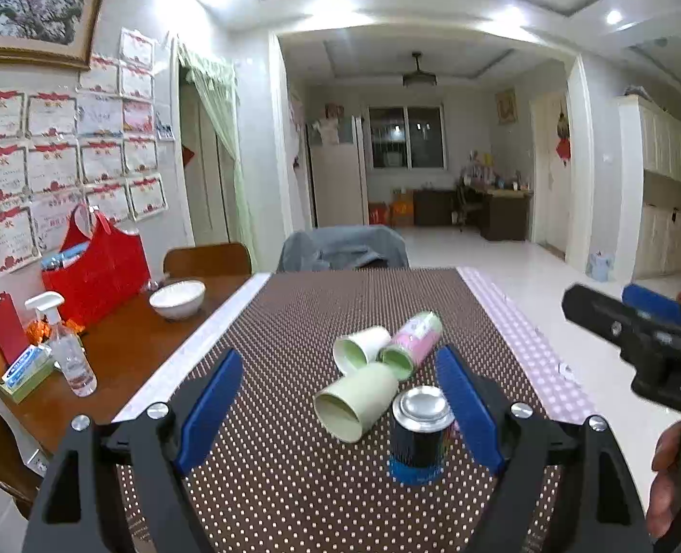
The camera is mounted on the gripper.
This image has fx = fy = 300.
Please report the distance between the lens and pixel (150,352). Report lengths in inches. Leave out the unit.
21.8
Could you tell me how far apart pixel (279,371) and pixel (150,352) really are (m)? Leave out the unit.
0.325
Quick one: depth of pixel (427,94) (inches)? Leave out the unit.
171.7
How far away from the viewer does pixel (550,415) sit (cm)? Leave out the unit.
31.6
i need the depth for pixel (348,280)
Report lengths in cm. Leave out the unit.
88.6
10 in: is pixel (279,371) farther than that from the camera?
yes
